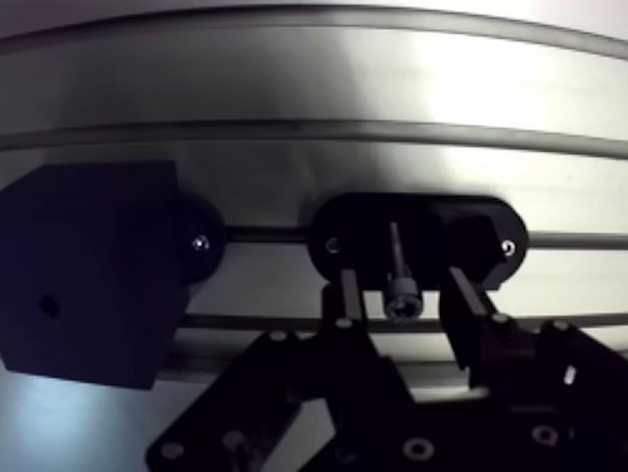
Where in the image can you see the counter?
[415,77]

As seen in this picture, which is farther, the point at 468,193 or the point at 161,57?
the point at 468,193

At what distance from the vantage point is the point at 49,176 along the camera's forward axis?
0.195 metres

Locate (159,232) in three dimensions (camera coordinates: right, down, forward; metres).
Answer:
(-0.063, -0.001, 0.192)

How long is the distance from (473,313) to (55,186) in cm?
16.9

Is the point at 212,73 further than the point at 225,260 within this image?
No

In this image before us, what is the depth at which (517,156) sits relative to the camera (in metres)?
0.205

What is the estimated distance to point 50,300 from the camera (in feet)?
0.533

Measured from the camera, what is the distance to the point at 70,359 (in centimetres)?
17.3

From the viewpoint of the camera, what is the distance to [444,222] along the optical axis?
20.7 centimetres

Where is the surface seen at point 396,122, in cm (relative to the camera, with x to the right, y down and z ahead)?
(3.7, -5.0, 20.7)

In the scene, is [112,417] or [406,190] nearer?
[406,190]

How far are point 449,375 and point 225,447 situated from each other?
0.184 m

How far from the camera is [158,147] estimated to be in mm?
209

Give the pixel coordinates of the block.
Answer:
[70, 289]

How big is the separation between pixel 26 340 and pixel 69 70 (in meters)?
0.122

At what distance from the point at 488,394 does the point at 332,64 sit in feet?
0.471

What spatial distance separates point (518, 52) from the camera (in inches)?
7.32

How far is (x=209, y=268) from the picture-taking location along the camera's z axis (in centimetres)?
22.2
